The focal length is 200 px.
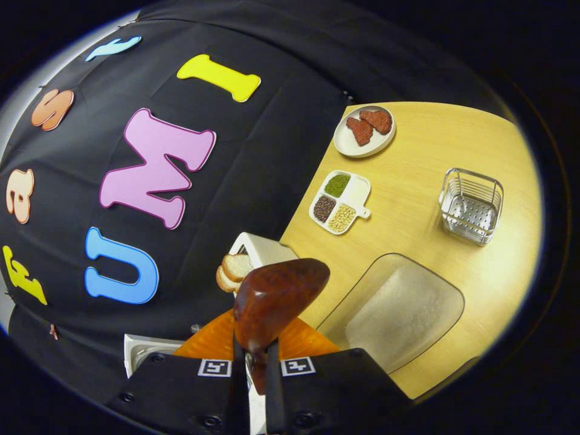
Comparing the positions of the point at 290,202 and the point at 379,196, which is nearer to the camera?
the point at 379,196

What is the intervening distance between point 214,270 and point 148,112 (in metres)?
0.654

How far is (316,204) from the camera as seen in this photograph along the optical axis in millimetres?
541

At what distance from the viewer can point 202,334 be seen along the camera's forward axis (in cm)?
8.3

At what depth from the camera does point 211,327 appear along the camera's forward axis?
93 mm

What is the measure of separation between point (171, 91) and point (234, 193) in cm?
46.1

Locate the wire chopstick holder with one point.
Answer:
(471, 205)

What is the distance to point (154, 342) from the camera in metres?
0.251

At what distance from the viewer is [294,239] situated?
577mm

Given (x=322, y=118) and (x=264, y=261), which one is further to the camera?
(x=322, y=118)

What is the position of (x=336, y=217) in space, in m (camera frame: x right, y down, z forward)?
(0.116, 0.000, 0.468)

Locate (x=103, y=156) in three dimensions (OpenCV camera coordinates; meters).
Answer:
(-0.544, -0.225, 0.346)

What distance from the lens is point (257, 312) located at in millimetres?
72

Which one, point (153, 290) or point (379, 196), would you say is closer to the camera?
point (379, 196)

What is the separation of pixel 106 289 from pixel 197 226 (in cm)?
46.2

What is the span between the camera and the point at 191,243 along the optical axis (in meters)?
0.559

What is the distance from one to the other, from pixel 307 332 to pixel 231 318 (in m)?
0.052

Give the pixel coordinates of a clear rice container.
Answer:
[397,314]

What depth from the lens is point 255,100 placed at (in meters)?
0.558
